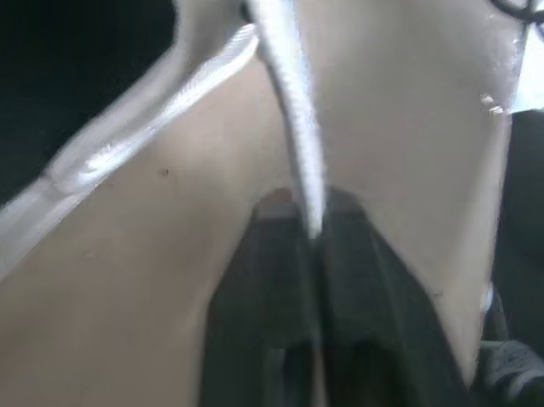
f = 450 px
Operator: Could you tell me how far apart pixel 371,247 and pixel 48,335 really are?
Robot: approx. 2.7 inches
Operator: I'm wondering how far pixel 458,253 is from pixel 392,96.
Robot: approx. 2.8 inches
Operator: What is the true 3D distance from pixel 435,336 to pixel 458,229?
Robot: approx. 5.2 inches
